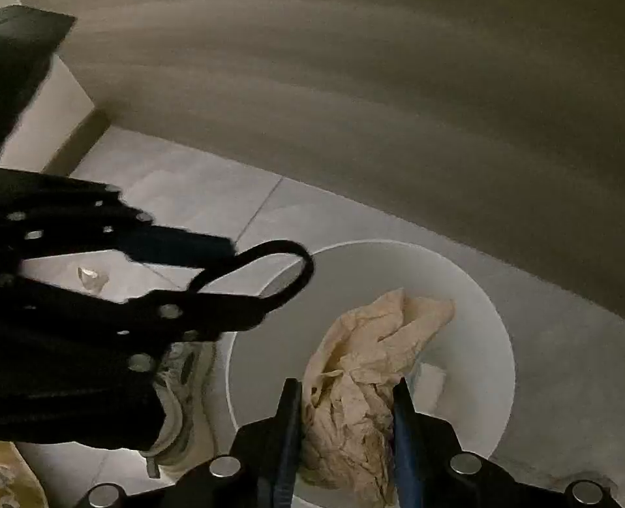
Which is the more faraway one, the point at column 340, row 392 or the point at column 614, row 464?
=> the point at column 614, row 464
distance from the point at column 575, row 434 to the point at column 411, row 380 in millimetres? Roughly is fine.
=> around 264 millimeters
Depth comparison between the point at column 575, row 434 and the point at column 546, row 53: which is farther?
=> the point at column 575, row 434
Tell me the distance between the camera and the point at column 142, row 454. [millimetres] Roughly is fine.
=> around 449 millimeters
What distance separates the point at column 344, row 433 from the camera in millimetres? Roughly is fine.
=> around 100 millimeters
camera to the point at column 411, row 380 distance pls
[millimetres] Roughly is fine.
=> around 506 millimeters
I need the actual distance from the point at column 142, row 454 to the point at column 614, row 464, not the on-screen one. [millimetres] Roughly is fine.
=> around 670 millimeters
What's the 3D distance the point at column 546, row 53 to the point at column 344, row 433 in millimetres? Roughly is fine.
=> around 353 millimeters
